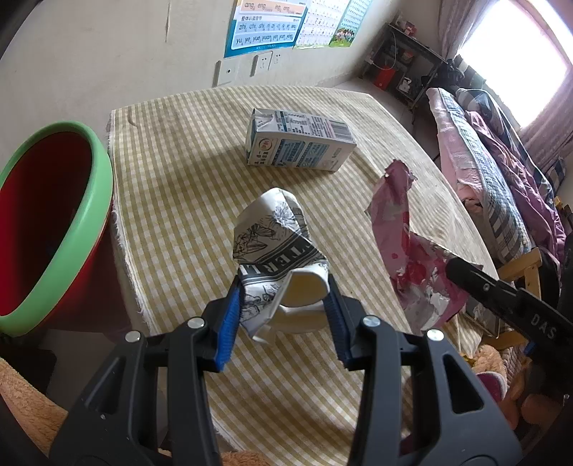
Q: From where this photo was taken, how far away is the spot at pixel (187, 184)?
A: It's about 7.6 in away.
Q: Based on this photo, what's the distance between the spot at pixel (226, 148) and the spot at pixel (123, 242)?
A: Close to 5.7 in.
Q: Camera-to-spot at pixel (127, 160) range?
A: 7.1 in from the camera.
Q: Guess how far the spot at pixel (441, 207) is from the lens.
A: Somewhere near 11.8 in.
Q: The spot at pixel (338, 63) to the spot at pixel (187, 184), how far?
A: About 60.8 in, straight-line.
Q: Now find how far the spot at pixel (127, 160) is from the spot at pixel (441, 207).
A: Around 17.5 in, point to point.
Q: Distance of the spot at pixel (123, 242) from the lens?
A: The depth is 5.7 in.
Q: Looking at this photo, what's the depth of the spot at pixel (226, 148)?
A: The depth is 8.9 in.
